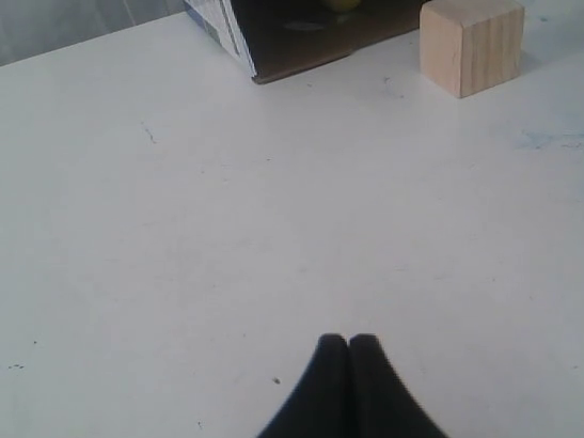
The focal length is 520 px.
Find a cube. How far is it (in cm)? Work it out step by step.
Pixel: (472, 44)
Opposite edges: (420, 49), (521, 49)
Span in pixels = 521 - 420 = 101 px
Actual span ~ 8.5 cm
Distance = focal length * actual span / span in pixels = 520 * 8.5 / 101 = 43.8 cm
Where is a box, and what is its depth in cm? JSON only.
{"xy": [219, 25], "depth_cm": 50.3}
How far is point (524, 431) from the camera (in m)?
0.231
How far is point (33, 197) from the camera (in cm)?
40.8
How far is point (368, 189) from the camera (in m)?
0.370
